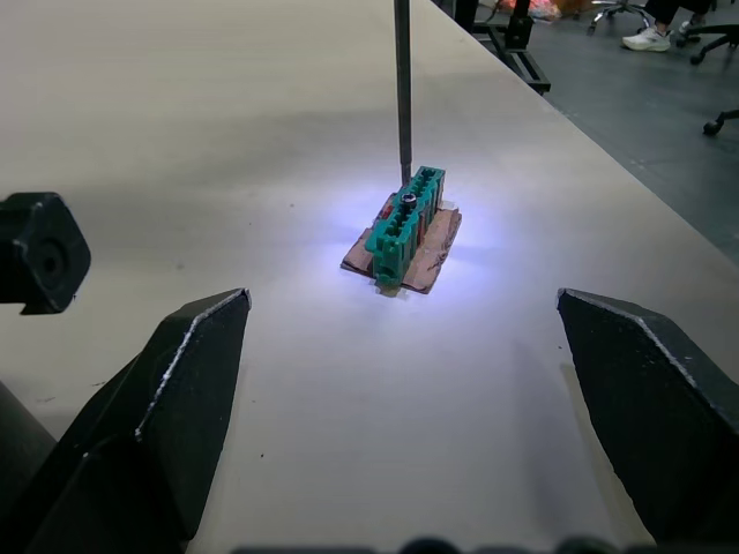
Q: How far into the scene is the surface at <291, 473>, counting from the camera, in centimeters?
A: around 9.7 cm
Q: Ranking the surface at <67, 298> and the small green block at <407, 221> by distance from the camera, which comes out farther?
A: the small green block at <407, 221>
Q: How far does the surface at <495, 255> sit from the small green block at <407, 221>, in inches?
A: around 1.4 in
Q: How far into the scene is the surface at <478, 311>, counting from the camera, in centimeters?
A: around 13.3 cm
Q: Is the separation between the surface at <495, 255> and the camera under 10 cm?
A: no
